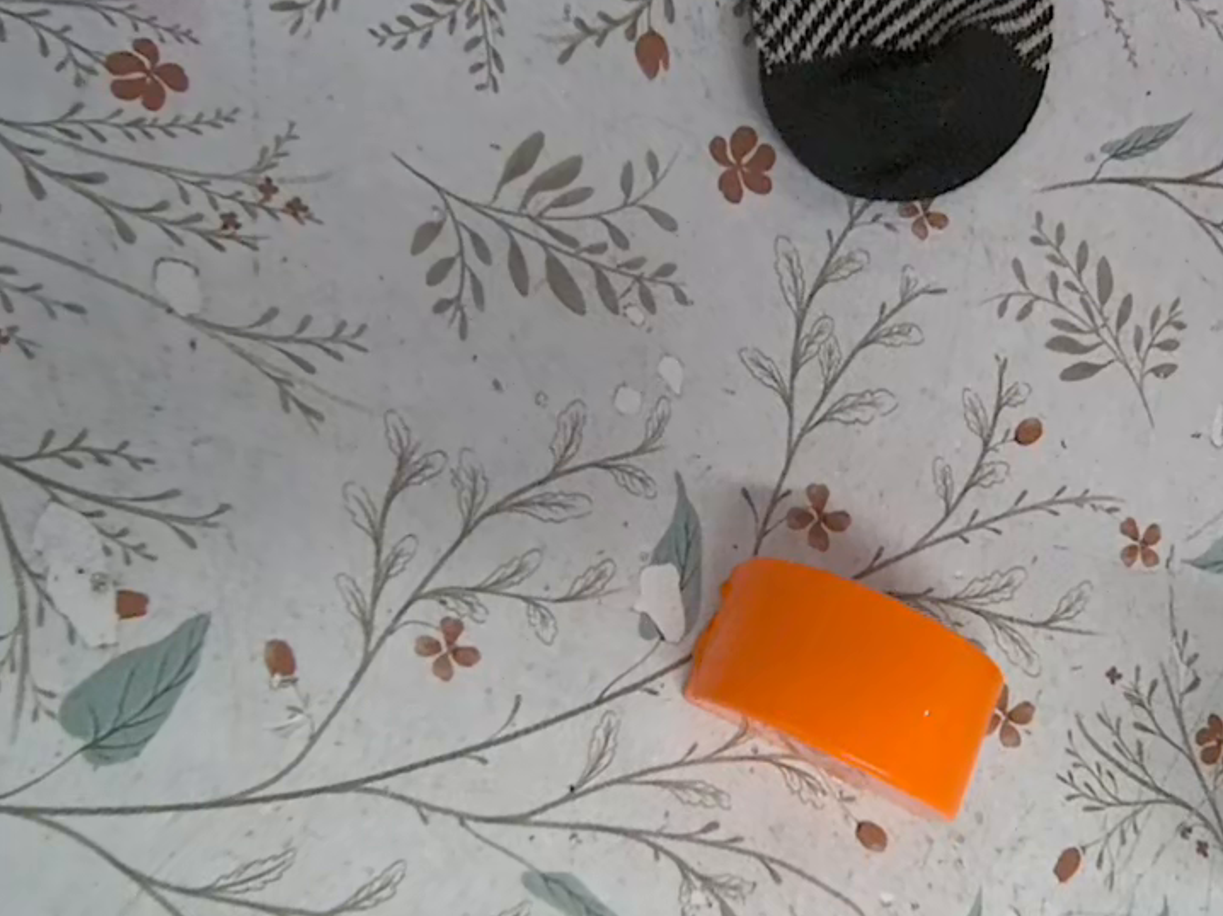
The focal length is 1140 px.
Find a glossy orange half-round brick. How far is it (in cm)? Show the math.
Location: (826, 661)
Opposite edges: (716, 613), (983, 737)
Size in pixels = √((983 - 716)² + (737 - 613)²) = 294 px
Actual size ≈ 6.0 cm
Depth = focal length · actual size / size in pixels = 1140 · 6.0 / 294 = 23.3 cm
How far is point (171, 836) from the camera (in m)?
0.225
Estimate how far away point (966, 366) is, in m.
0.276
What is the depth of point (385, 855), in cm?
23.5
